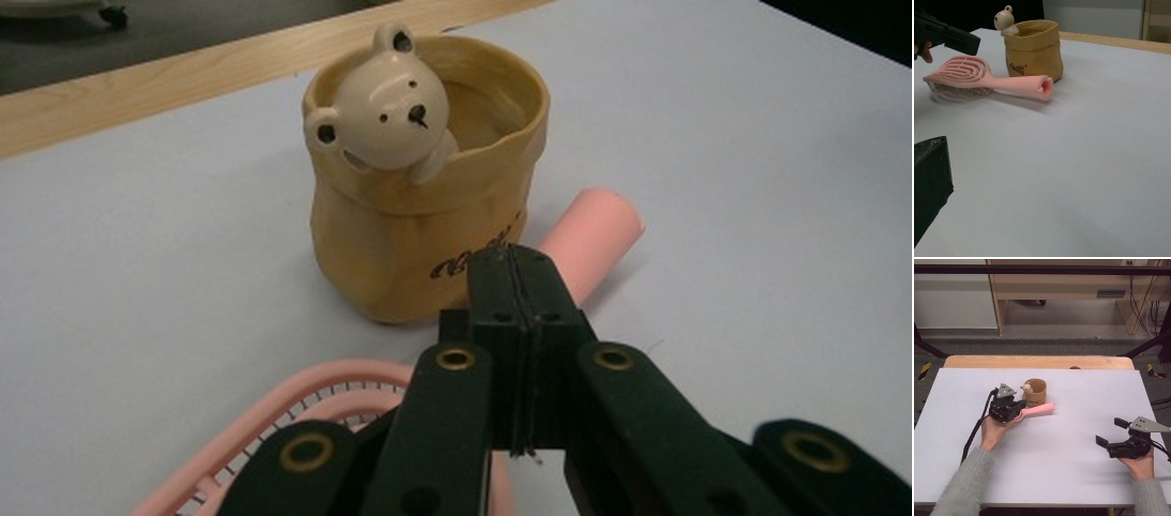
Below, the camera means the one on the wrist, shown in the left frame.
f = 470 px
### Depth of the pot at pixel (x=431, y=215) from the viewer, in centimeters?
13.7 centimeters

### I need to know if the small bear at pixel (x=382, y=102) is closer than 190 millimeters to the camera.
yes

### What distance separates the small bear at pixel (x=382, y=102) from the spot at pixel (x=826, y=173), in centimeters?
27.9 centimeters

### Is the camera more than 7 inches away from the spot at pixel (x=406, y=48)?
no

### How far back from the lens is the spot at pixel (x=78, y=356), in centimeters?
16.3 centimeters

